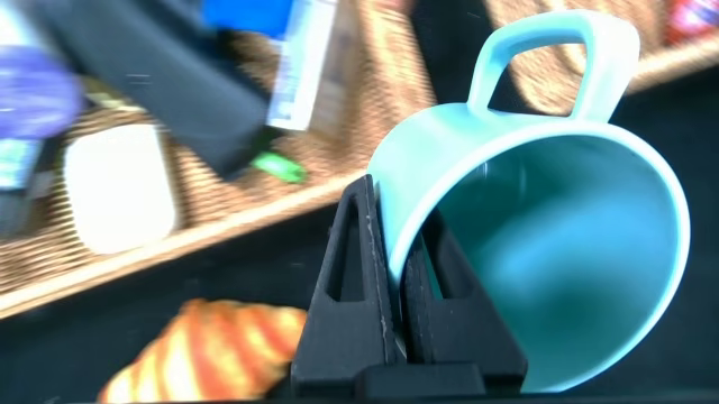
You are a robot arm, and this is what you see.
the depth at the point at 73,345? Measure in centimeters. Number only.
27.4
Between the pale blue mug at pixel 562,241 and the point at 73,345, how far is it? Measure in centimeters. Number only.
33.6
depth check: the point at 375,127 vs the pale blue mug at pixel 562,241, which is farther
point at 375,127
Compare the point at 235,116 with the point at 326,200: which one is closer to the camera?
point at 235,116
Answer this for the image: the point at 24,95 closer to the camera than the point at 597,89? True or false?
False.
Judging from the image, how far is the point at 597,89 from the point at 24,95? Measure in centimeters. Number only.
28.7
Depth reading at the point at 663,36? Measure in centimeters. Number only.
28.6
